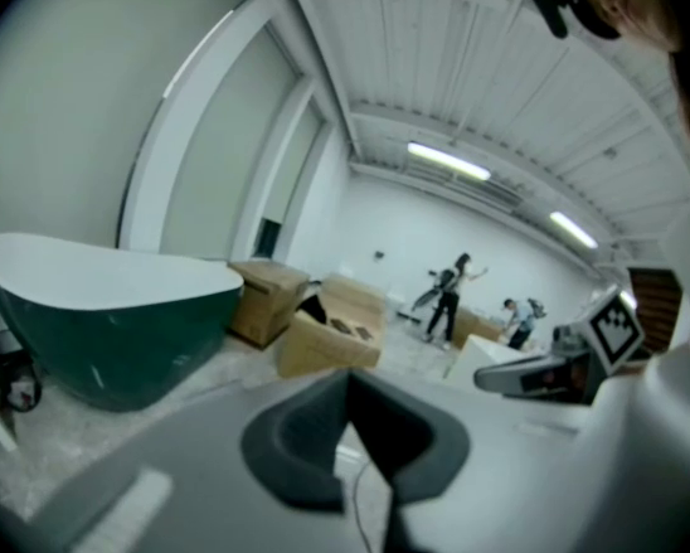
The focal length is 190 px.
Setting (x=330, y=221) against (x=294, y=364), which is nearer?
(x=294, y=364)

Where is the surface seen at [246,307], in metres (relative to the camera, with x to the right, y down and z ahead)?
(-0.696, 0.223, 1.244)

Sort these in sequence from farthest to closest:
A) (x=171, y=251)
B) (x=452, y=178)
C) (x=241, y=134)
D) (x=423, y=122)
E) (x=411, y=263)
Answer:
(x=411, y=263), (x=452, y=178), (x=423, y=122), (x=241, y=134), (x=171, y=251)

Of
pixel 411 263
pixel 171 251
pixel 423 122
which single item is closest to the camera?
pixel 171 251

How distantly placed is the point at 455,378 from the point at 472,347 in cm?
33.9

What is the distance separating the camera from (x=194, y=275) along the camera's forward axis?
2.890 feet

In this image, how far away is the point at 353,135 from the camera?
8.448ft

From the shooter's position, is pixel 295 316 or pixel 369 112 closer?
pixel 295 316

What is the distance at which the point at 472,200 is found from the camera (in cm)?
284.5

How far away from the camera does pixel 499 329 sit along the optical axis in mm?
2506

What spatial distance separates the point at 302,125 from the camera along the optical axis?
1.934 m

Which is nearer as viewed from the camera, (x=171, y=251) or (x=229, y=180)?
(x=171, y=251)

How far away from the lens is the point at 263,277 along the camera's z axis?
1.256 metres

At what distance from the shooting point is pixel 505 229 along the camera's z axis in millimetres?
3120

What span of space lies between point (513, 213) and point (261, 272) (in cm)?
432.3

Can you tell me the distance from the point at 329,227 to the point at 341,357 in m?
2.913

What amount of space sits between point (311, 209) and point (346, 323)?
1.961m

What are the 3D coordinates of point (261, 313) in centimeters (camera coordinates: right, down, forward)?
(-57.5, 25.2, 123.3)

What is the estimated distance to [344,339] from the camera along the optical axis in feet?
3.368

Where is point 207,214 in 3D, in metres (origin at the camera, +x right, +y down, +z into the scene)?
(-1.069, -0.477, 1.248)

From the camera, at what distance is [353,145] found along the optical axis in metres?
3.120

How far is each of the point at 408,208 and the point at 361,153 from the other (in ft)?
4.610

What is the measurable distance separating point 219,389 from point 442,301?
2.839m
